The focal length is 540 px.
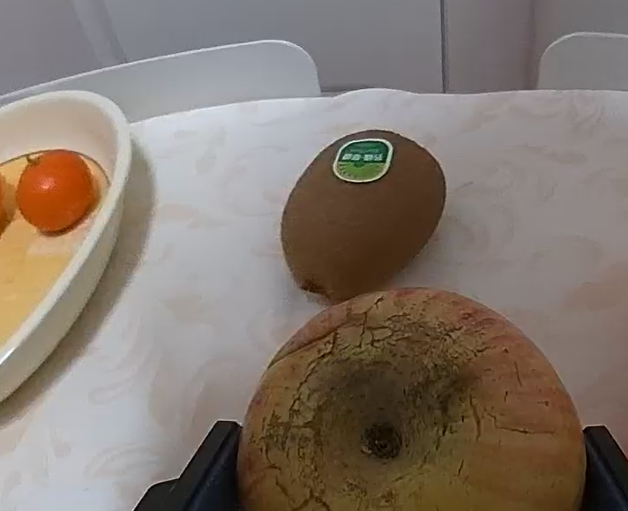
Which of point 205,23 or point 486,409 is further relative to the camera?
point 205,23

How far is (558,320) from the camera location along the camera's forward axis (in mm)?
155

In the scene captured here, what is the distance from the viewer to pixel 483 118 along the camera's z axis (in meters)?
0.22

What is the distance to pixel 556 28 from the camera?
32.52 inches

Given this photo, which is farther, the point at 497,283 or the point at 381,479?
the point at 497,283

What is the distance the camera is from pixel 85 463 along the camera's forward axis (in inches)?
6.06

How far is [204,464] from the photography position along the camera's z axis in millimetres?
91

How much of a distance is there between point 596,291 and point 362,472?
11.9 centimetres

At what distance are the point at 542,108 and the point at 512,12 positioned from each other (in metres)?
0.94

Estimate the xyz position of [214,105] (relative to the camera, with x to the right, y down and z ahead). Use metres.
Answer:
(-0.050, -0.073, 0.259)

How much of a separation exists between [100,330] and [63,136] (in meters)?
0.13

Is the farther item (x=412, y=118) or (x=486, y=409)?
(x=412, y=118)

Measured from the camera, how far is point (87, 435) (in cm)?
16.1

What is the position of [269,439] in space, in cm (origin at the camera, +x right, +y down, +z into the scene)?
(-0.8, 3.1, 8.9)

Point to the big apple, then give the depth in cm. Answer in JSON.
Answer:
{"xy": [411, 456], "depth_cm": 7.7}

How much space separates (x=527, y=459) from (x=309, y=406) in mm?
37

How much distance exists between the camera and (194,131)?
25.4 cm

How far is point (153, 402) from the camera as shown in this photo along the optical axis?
0.538 feet
